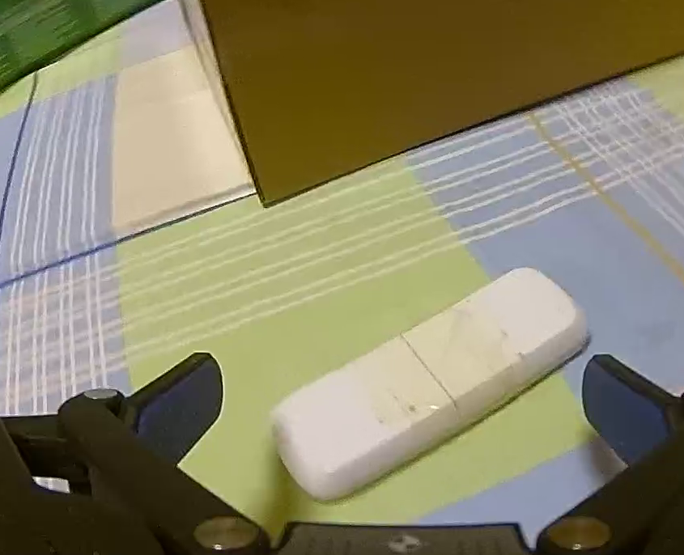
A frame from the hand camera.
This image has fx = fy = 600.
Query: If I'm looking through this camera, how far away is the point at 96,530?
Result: 6.2 centimeters.
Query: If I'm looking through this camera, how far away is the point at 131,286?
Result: 26.0 centimeters.
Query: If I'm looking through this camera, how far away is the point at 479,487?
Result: 18.0 centimeters.
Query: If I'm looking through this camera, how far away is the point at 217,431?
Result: 20.9 centimeters.
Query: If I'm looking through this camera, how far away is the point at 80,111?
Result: 36.6 centimeters.
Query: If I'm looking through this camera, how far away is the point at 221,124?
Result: 32.9 centimeters.
